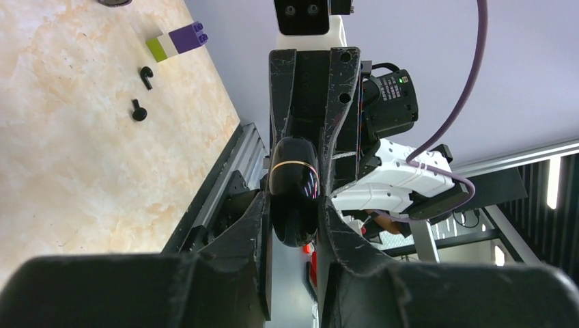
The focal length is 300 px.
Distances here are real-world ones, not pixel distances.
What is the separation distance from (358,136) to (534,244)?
5.088 meters

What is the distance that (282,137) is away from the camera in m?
0.187

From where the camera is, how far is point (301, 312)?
748mm

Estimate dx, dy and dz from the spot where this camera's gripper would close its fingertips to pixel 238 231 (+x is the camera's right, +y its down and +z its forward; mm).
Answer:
(-18, 3, -53)

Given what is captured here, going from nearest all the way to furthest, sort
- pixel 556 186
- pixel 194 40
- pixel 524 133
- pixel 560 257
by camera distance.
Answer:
1. pixel 194 40
2. pixel 524 133
3. pixel 556 186
4. pixel 560 257

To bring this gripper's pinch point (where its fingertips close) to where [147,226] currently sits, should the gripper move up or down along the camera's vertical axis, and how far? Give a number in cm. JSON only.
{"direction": "down", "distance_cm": 5.5}

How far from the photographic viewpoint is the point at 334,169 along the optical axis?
0.726ft

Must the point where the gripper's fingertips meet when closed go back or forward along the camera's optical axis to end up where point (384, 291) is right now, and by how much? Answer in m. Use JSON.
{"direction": "back", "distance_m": 0.106}

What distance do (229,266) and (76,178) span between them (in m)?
0.290

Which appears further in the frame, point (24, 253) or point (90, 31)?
point (90, 31)

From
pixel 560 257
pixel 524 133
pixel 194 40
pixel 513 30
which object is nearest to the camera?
pixel 194 40

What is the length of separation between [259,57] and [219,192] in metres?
0.351

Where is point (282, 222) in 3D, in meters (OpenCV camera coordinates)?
(-0.005, 0.026, 0.132)

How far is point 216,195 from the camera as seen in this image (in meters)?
0.508

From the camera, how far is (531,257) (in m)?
3.977

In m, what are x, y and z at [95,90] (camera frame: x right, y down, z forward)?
(-0.222, -0.082, 0.327)

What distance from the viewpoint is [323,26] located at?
231 mm

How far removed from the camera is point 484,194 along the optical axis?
88.9 cm

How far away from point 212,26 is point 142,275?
0.728m

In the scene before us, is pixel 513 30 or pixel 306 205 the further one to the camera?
pixel 513 30

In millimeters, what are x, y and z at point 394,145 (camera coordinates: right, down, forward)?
(142, -26, 418)

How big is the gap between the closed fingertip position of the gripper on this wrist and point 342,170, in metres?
0.083

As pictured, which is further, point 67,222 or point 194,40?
point 194,40

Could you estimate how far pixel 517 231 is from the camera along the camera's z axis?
168.16 inches

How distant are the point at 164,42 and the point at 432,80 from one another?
0.580 meters

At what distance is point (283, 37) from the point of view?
0.793 feet

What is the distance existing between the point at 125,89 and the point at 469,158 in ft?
2.664
